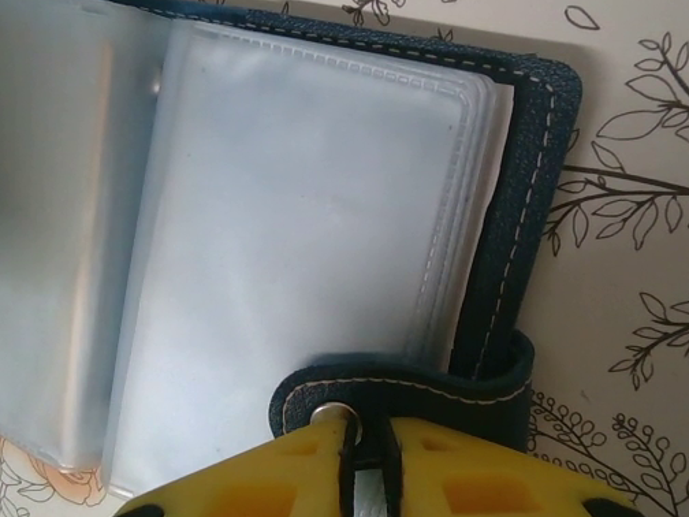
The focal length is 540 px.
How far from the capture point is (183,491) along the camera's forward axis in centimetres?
6.7

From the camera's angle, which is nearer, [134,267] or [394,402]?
[394,402]

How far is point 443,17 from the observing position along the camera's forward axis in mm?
86

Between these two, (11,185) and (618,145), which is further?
(11,185)

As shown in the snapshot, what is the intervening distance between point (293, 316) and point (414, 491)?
1.50 inches

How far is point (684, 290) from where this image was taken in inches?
3.09

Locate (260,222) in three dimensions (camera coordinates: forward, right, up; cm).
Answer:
(9.4, -1.5, 0.6)

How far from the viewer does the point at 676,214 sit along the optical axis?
7.7 centimetres

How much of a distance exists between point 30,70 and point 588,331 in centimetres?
11.5

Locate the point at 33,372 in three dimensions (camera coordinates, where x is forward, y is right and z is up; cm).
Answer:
(12.1, -6.9, -2.5)

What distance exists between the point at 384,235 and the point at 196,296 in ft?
0.132

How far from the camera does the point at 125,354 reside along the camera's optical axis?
113 mm

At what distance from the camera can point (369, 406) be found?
3.48 inches

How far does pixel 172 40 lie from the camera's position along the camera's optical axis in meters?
0.097

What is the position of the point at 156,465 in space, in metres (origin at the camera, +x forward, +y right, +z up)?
(0.115, -0.040, -0.044)

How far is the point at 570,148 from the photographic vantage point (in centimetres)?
8.1

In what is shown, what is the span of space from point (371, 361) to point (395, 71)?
0.153ft

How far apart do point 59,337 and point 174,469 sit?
37 mm

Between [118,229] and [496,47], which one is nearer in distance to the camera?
[496,47]

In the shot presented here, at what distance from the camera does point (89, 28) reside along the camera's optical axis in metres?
0.099
